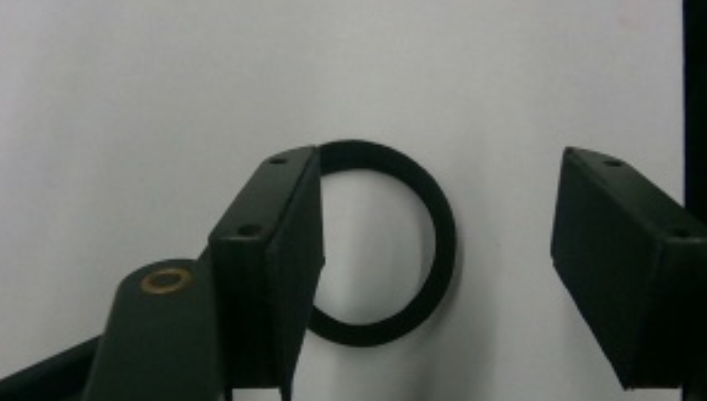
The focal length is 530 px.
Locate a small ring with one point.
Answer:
(382,243)

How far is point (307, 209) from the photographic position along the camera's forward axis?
9.4cm

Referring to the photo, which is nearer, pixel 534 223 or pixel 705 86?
pixel 534 223

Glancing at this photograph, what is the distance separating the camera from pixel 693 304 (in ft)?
0.230

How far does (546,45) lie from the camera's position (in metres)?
0.146

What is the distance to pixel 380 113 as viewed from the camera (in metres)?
0.140

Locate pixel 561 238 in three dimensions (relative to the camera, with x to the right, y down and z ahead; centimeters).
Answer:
(4.0, 0.7, 10.0)

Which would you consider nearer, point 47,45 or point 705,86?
point 47,45

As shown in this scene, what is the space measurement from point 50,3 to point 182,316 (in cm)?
11.9

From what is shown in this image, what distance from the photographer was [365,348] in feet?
0.405

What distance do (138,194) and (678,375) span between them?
0.391 ft

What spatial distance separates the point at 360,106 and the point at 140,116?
55 mm

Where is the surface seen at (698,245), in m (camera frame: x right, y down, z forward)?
(0.047, 0.006, 0.068)

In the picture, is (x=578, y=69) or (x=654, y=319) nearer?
(x=654, y=319)

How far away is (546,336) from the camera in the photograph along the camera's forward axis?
0.408ft

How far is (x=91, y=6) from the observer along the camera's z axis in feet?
0.482

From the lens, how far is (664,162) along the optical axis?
0.137m

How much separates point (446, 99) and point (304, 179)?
2.49 inches
